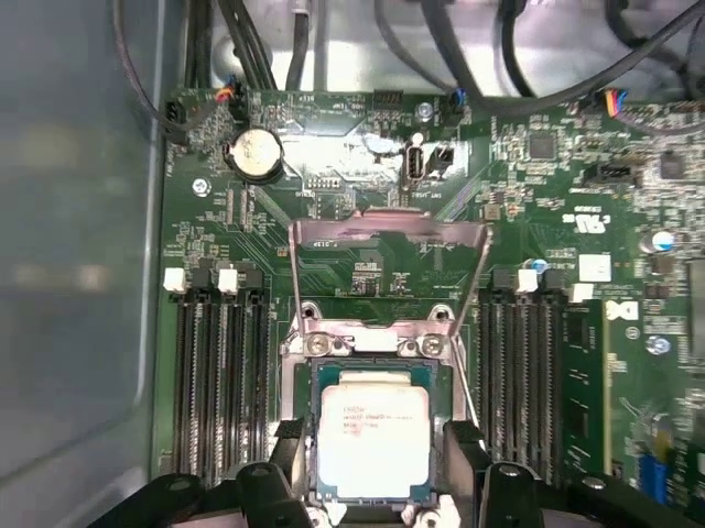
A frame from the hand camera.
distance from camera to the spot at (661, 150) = 191 millimeters
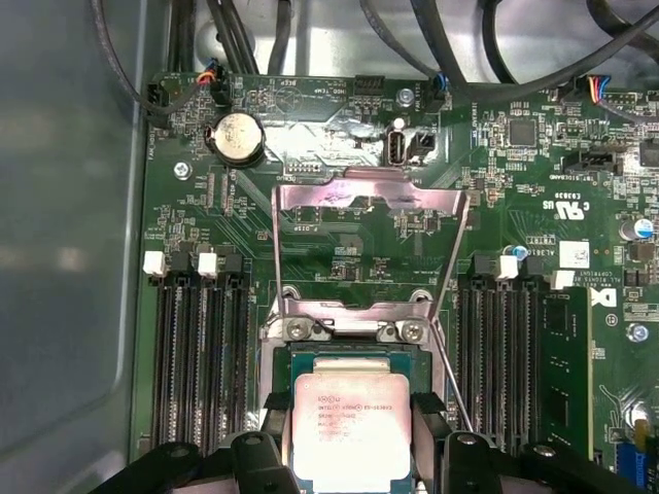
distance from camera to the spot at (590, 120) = 180 millimeters
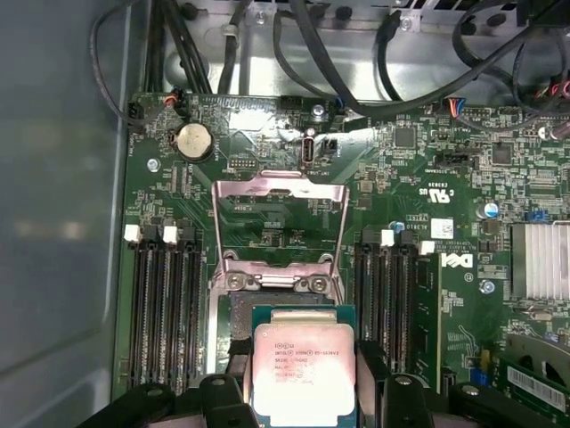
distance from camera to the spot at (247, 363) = 128 millimeters
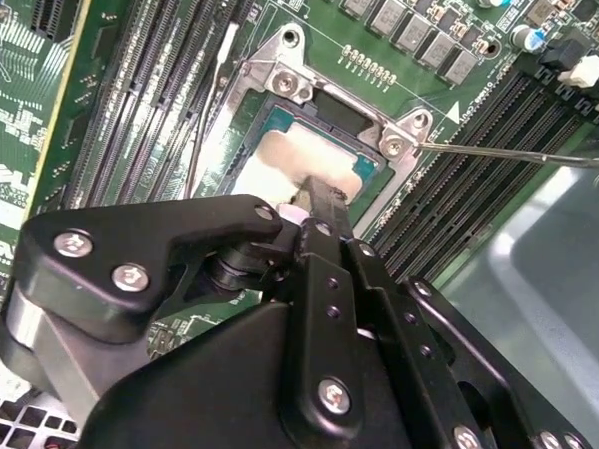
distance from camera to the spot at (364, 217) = 169 millimeters
